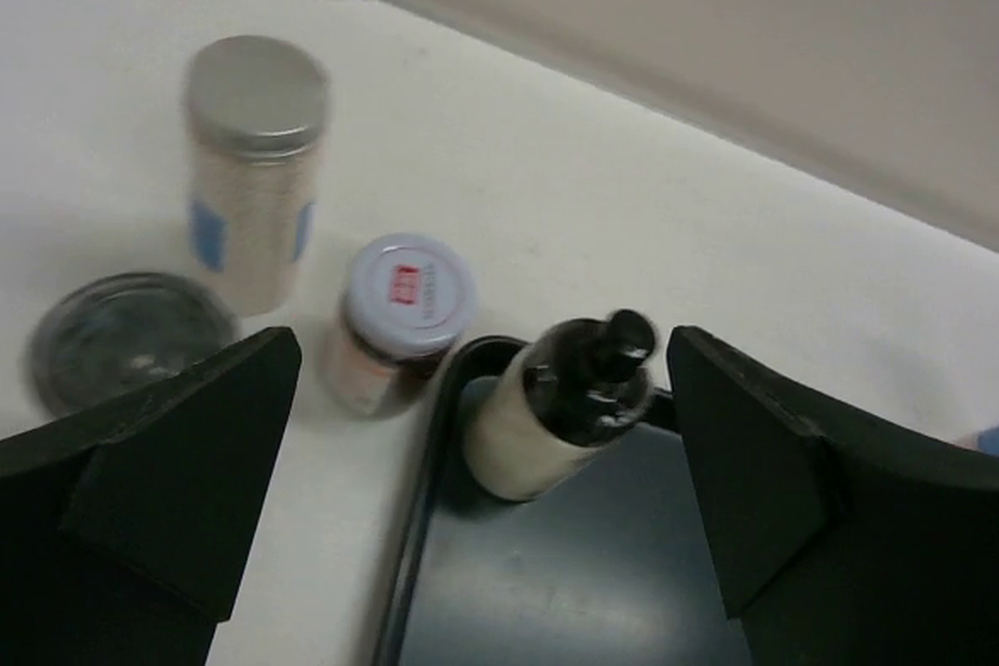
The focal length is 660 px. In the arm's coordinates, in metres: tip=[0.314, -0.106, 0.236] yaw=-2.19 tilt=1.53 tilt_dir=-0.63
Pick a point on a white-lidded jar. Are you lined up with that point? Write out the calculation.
White-lidded jar: at (399, 319)
Where the gripper would land, going straight down: (321, 567)
Error right in the image ≈ 0.005 m
Error up in the image ≈ 0.084 m
Image right, in the arm's axes = (cos(yaw), sin(yaw)) = (cos(-2.19), sin(-2.19)) = (-0.580, -0.814)
Image up, in the arm's axes = (-sin(yaw), cos(yaw)) = (0.814, -0.580)
Move = error right × image right + error up × image up = 0.005 × (-0.580, -0.814) + 0.084 × (0.814, -0.580) = (0.065, -0.053) m
New position = tip + move = (0.314, -0.106) + (0.065, -0.053) = (0.379, -0.159) m
Length of the move = √(0.065² + (-0.053)²) = 0.084 m
Lined up (within 0.02 m)? 0.084 ≥ 0.02, so no
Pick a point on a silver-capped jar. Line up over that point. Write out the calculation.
Silver-capped jar: at (255, 165)
Where the gripper would land, going straight down: (321, 567)
Error right in the image ≈ -0.068 m
Error up in the image ≈ 0.122 m
Image right, in the arm's axes = (cos(yaw), sin(yaw)) = (cos(-2.19), sin(-2.19)) = (-0.580, -0.814)
Image up, in the arm's axes = (-sin(yaw), cos(yaw)) = (0.814, -0.580)
Move = error right × image right + error up × image up = -0.068 × (-0.580, -0.814) + 0.122 × (0.814, -0.580) = (0.139, -0.015) m
New position = tip + move = (0.314, -0.106) + (0.139, -0.015) = (0.453, -0.121) m
Length of the move = √(0.139² + (-0.015)²) = 0.140 m
Already lined up (within 0.02 m)? 0.140 ≥ 0.02, so no
